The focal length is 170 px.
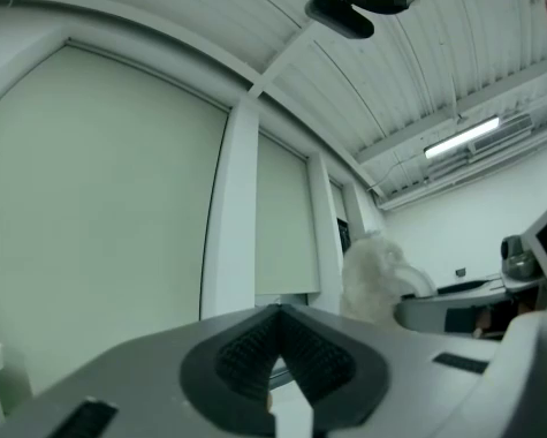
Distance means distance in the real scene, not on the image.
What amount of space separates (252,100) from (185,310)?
73.90 inches

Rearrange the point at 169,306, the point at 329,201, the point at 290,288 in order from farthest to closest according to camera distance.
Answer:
the point at 329,201 → the point at 290,288 → the point at 169,306

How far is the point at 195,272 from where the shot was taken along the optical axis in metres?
0.930

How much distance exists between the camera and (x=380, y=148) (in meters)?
2.400

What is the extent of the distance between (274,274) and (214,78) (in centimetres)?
178.6

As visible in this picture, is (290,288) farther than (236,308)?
Yes

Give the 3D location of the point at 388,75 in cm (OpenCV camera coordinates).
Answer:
(141.6, -181.0, 153.6)

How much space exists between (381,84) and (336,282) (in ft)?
8.063

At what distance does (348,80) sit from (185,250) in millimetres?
2445

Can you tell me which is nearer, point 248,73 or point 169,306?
point 169,306

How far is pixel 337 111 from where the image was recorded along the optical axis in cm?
205.2

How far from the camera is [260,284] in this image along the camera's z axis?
109.3cm

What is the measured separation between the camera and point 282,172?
171.3 cm

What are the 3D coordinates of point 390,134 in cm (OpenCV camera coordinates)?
(191.4, -140.5, 233.4)

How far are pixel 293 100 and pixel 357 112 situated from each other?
3.436ft

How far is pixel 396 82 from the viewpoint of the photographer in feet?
5.255

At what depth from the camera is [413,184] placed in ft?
10.489

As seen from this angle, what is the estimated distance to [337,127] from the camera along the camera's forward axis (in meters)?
2.281

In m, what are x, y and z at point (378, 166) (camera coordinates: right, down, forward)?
(1.900, -0.965, 2.780)

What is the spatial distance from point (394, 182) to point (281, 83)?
297.2 centimetres

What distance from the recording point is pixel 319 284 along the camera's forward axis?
1.494 meters

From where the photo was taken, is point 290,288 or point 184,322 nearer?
point 184,322

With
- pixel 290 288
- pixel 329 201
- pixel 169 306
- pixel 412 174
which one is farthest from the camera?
pixel 412 174
